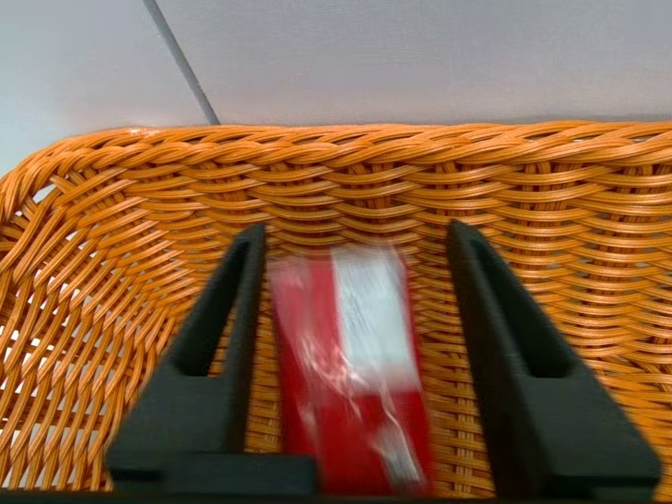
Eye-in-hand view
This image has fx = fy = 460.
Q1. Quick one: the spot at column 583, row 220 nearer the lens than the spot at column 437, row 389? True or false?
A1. true

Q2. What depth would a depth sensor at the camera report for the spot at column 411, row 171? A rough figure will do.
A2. 137 millimetres

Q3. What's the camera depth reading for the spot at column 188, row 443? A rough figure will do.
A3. 72 millimetres

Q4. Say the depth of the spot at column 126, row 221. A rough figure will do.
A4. 170 millimetres

